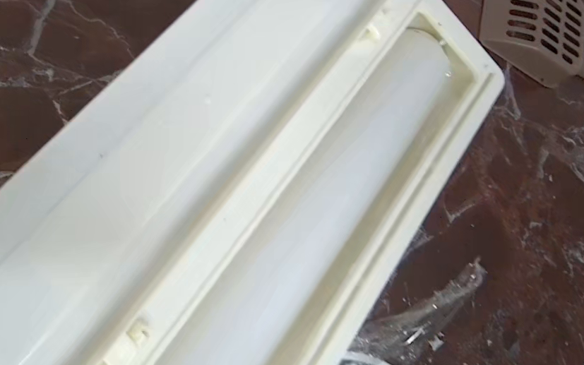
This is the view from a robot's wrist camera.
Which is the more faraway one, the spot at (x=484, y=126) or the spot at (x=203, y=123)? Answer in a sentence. That's the spot at (x=484, y=126).
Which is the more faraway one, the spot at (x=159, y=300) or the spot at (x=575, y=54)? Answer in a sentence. That's the spot at (x=575, y=54).
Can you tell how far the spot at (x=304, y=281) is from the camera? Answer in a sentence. It's roughly 25.5cm from the lens.
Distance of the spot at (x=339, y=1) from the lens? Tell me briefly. Maybe 27.4cm.
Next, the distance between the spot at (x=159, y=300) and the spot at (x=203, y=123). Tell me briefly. ~7.8cm
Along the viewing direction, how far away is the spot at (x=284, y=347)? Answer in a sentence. That's 24.1cm.
